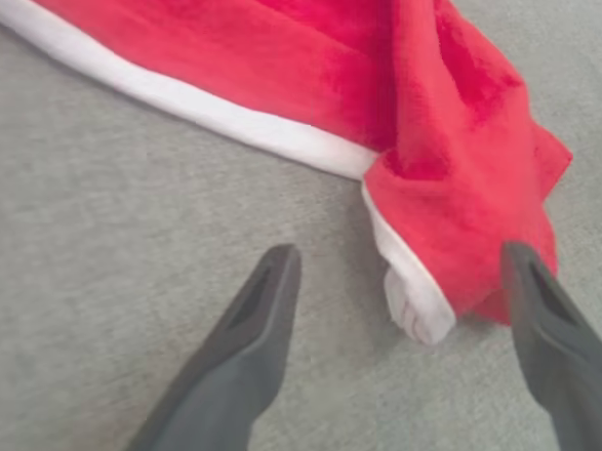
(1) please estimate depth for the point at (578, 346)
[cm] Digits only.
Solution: 7.0
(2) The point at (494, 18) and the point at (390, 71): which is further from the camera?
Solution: point at (494, 18)
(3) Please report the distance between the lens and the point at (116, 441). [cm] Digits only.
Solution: 11.4
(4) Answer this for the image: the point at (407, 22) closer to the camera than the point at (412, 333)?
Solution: No.
